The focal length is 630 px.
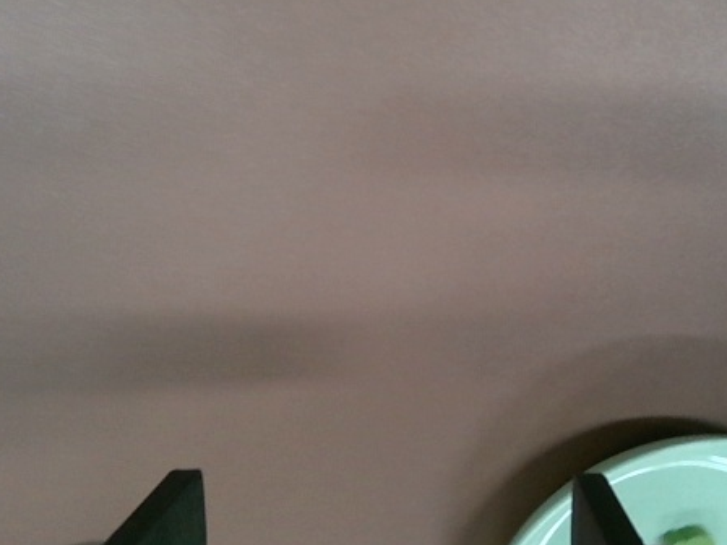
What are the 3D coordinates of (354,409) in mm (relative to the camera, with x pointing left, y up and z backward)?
(3, -61, -280)

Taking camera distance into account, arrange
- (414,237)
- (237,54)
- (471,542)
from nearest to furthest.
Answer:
(237,54) → (414,237) → (471,542)

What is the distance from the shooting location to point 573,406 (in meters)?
0.282

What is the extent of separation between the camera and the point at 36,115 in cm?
24.1

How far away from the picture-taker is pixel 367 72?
0.238 meters

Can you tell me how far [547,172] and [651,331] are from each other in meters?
0.090

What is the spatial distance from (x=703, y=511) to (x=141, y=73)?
0.320 m

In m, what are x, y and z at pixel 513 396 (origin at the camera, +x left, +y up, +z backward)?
(-0.068, -0.056, -0.280)

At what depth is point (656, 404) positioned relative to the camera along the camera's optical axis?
0.928 feet

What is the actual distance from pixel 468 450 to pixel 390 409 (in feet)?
0.140

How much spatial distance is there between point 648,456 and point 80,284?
0.245 m

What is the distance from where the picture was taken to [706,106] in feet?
0.796

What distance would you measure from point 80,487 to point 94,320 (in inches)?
3.15

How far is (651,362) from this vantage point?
27.6cm

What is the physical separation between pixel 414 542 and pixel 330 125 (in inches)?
7.85

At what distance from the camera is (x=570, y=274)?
0.263 meters

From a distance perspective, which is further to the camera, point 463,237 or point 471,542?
point 471,542

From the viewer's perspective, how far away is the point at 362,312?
26.6 centimetres

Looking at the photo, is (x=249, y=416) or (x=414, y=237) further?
(x=249, y=416)

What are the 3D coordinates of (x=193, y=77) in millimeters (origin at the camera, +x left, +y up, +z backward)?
(62, 72, -238)

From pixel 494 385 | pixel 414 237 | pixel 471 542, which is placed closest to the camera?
pixel 414 237

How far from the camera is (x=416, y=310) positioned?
26.7 cm

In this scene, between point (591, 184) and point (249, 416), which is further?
point (249, 416)
